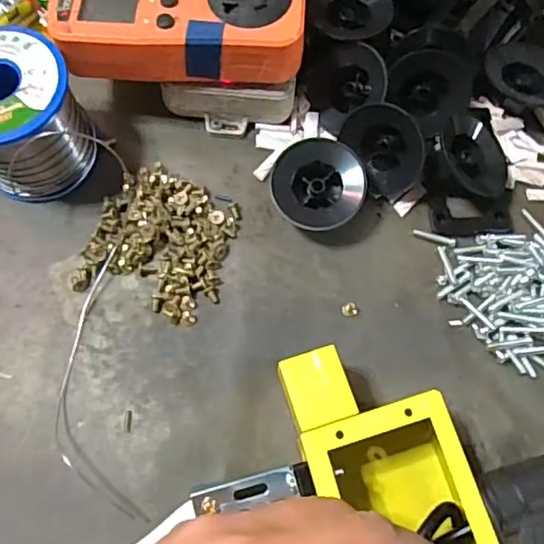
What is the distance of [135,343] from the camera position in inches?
11.33

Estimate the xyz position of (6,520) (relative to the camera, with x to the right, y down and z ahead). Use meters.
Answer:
(-0.119, 0.111, 0.258)

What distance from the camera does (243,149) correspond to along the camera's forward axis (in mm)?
328

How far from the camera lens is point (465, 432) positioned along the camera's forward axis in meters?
0.279

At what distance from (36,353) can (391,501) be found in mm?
183

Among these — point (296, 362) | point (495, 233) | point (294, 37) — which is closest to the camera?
point (296, 362)

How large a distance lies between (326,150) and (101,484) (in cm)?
19.7

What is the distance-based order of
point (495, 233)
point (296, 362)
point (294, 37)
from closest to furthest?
1. point (296, 362)
2. point (294, 37)
3. point (495, 233)

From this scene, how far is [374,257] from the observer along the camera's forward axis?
1.015 feet

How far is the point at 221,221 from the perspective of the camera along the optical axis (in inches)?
12.03

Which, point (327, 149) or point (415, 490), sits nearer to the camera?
point (415, 490)

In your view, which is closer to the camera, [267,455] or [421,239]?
[267,455]

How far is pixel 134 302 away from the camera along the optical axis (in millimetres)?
295

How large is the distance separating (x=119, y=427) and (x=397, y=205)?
0.185 m

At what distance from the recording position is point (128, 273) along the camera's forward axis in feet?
0.988

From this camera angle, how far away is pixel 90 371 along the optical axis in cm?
28.0

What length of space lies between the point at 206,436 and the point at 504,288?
0.167 meters

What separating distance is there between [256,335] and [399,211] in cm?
10.5

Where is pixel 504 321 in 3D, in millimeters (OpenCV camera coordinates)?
(117, 25, 295)

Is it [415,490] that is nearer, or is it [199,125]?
[415,490]

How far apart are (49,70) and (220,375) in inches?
6.68

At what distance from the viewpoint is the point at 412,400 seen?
0.244 metres

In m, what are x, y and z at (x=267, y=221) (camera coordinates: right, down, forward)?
(-0.003, -0.028, 0.312)
